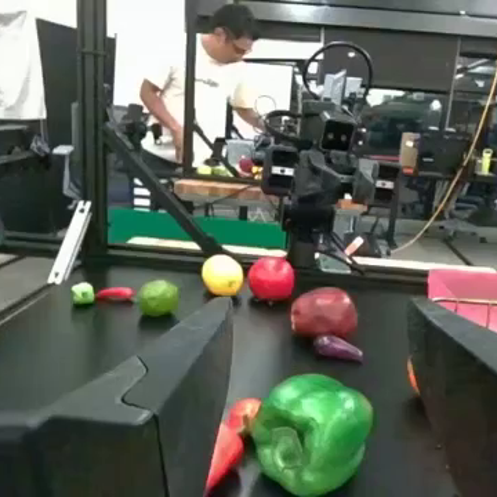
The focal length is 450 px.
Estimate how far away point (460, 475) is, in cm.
8.4
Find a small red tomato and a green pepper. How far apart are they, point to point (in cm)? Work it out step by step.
Small red tomato: pixel (243, 412), depth ≈ 36.1 cm
Green pepper: pixel (311, 427), depth ≈ 29.3 cm
Gap in the image plane ≈ 5.3 cm
Depth gap = 36.1 - 29.3 = 6.8 cm
Total distance = sqrt(gap in the image plane^2 + depth gap^2) = sqrt(5.3^2 + 6.8^2) = 8.6 cm
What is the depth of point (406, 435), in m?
0.389
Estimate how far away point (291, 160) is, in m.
0.585
